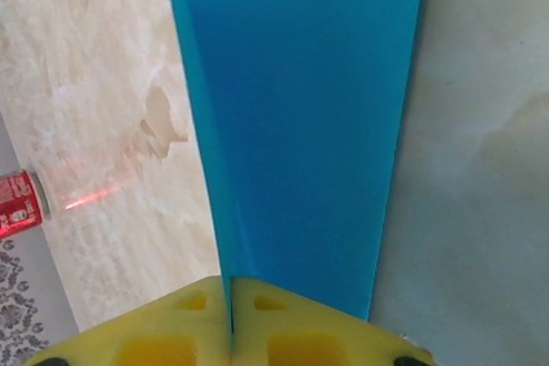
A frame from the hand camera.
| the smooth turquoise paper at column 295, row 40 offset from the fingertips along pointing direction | 0.04 metres. |
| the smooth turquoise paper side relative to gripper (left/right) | Right. |
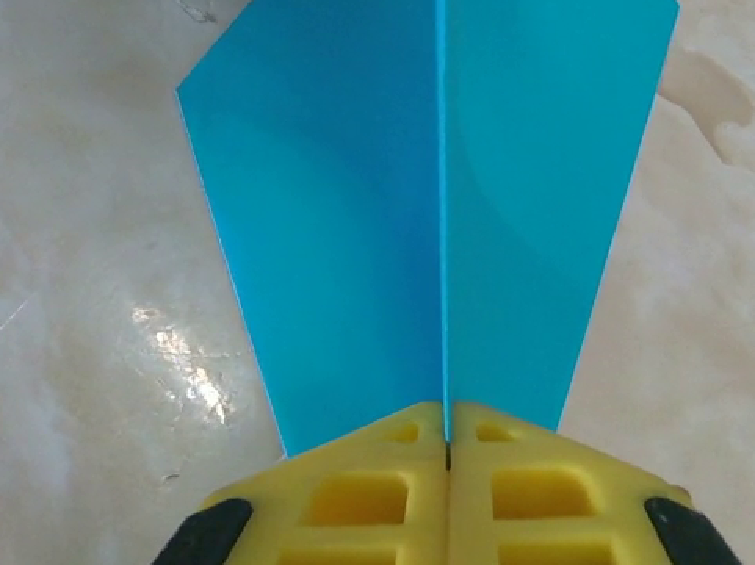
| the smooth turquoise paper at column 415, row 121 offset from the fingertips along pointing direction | 0.06 metres. |
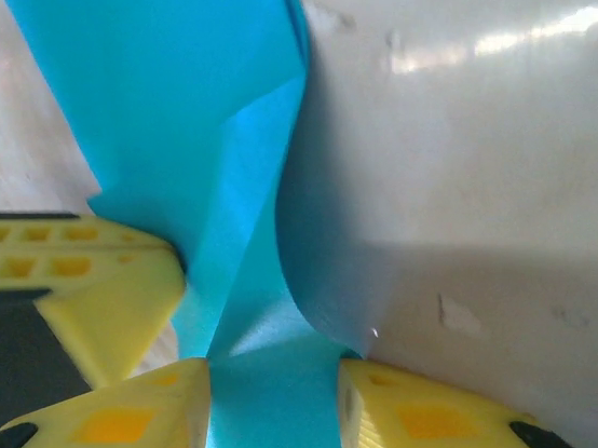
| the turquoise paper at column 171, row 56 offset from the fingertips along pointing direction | 0.03 metres. |
